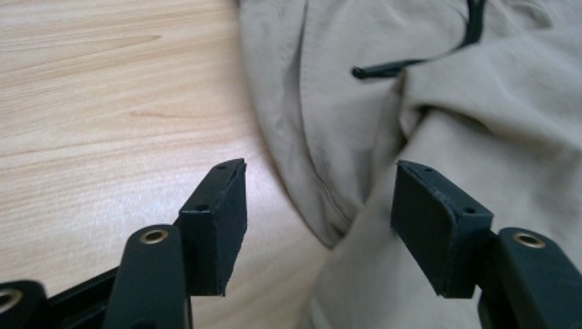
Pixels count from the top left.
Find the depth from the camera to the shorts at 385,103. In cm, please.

18 centimeters.

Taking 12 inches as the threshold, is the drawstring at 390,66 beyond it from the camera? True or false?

False.

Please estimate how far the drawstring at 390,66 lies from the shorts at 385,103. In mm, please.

33 millimeters.

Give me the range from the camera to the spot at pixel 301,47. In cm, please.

20 centimeters.

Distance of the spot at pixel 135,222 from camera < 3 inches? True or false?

False.

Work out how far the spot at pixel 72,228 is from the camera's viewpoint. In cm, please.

14 centimeters.

